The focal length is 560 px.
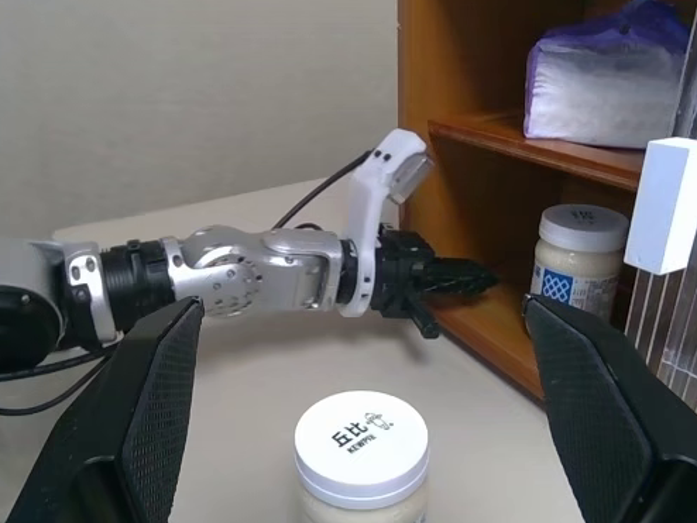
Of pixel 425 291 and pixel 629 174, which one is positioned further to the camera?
pixel 425 291

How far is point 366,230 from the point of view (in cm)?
37.9

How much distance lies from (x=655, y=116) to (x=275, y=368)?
30.4 cm

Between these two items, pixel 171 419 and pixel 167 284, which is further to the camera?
pixel 167 284

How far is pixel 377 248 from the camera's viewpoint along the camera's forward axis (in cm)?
38.9

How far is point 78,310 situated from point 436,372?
0.251 m

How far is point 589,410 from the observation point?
8.3 centimetres

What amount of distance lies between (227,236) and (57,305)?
0.362 feet

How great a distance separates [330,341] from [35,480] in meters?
0.402

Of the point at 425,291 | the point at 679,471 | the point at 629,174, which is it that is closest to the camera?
the point at 679,471

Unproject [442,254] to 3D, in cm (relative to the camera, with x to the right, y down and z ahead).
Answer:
(7.9, -0.6, 47.5)

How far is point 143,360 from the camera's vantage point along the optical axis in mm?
80

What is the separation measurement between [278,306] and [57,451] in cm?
31.2

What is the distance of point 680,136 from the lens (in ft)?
0.836

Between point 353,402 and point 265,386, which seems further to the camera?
point 265,386

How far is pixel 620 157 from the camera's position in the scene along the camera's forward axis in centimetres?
31.7

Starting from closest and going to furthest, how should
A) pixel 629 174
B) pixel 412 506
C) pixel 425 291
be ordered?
pixel 412 506 < pixel 629 174 < pixel 425 291

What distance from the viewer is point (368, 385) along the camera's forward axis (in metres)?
0.409

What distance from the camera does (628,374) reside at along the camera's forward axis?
0.261ft

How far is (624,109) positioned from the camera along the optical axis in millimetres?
331

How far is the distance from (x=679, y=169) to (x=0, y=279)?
1.100 feet

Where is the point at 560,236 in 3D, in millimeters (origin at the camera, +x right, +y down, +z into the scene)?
(132, -16, 355)

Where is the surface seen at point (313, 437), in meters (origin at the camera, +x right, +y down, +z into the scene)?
(-0.015, 0.075, 0.232)
